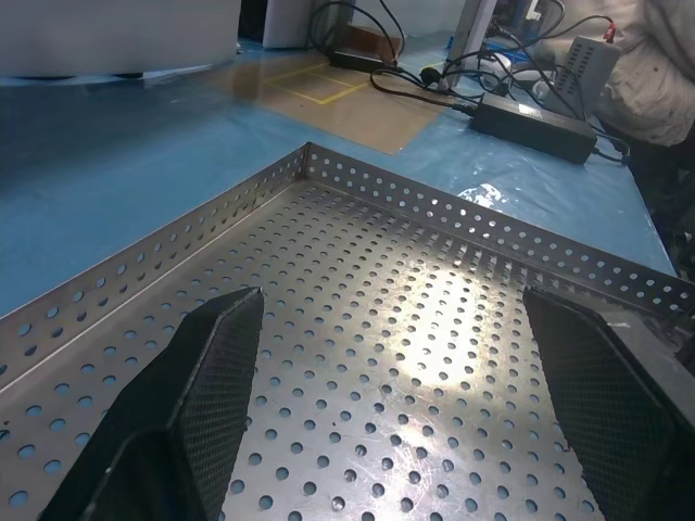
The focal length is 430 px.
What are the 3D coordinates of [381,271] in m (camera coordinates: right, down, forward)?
(0.029, 0.008, 0.351)

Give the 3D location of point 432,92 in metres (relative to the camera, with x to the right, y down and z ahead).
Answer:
(0.183, -0.358, 0.904)

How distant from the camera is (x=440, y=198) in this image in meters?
0.42

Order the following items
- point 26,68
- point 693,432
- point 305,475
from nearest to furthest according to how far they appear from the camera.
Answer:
point 693,432 → point 305,475 → point 26,68

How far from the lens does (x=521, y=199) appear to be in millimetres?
538

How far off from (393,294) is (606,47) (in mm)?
936

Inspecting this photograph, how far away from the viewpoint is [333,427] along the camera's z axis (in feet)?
0.74

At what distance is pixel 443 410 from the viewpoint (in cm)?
25.0

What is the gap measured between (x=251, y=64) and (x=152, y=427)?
823 mm

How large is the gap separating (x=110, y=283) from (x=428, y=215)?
0.945ft

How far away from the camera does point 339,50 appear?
0.92 meters

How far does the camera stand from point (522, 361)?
293 mm

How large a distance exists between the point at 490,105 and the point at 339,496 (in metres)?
0.71

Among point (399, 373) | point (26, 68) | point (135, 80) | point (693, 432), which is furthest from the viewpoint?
point (135, 80)

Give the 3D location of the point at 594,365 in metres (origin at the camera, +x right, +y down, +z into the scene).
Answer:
(0.044, 0.018, 0.075)

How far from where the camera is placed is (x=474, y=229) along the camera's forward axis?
1.368 feet

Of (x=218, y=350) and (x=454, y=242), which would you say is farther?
(x=454, y=242)

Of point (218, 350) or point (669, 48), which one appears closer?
point (218, 350)

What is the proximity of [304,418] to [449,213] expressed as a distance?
264mm

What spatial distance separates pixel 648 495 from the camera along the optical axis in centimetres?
6.2

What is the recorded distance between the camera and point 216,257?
32.1cm

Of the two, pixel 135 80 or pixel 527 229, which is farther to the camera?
pixel 135 80

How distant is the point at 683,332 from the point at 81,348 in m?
0.45
